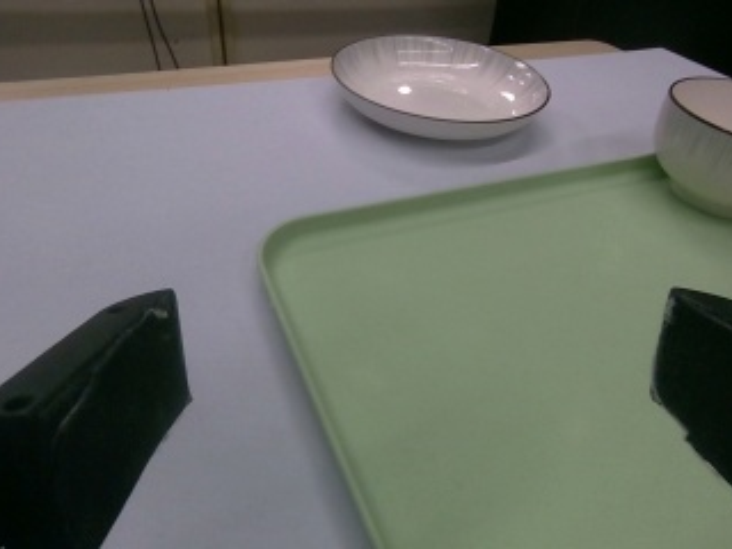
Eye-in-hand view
<question>Calculate the distance from point 554,30 to point 225,495. In cm, please. No need to be exact.</question>
<answer>136 cm</answer>
<question>Calculate the distance from point 394,275 to point 273,99. In cm, please. No need to be exact.</question>
<answer>23 cm</answer>
<question>Calculate the distance from point 60,255 to point 536,275. In cm, please. No need to be exact.</question>
<answer>25 cm</answer>
